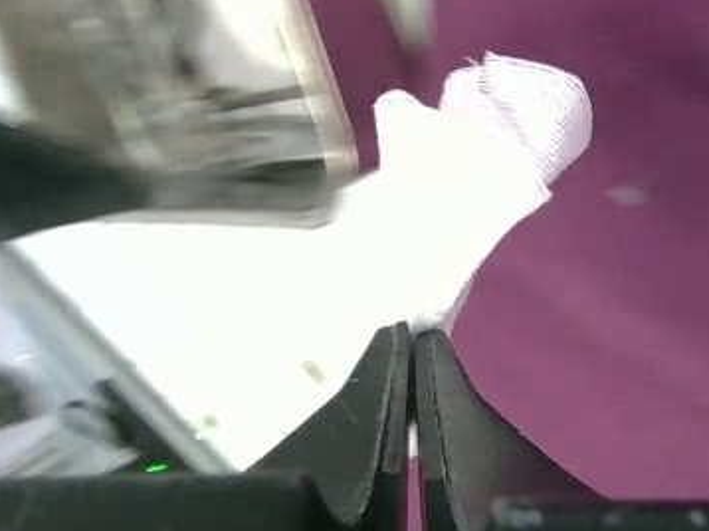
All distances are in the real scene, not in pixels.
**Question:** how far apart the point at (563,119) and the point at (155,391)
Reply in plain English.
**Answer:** Roughly 0.514 metres in a straight line.

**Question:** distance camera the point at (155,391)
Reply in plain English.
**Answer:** 0.604 metres.

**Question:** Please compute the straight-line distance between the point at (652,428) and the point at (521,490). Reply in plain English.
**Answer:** It's about 0.217 metres.

